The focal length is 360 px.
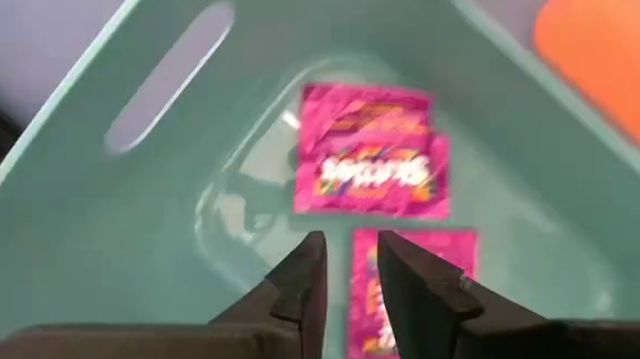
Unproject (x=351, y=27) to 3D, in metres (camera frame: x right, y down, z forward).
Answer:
(0.018, -0.085, 0.201)

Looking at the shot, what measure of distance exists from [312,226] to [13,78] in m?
0.203

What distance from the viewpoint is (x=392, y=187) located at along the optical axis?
0.689 ft

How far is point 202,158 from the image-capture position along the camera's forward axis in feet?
0.687

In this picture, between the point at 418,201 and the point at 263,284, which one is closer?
the point at 263,284

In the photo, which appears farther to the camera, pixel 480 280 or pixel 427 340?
pixel 480 280

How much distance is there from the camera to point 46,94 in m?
0.214

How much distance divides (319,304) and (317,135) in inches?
5.40

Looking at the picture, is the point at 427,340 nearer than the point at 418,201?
Yes

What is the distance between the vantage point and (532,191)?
8.47 inches

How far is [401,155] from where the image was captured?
0.208 metres

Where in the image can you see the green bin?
(92, 216)

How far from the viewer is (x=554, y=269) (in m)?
0.220

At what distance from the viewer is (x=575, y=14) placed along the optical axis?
0.684 feet

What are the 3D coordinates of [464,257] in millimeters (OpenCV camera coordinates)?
(87, 47, 215)

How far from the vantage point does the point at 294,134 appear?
21.4 centimetres

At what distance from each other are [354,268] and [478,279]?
0.079 metres

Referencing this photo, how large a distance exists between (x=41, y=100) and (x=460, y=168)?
25.8 cm
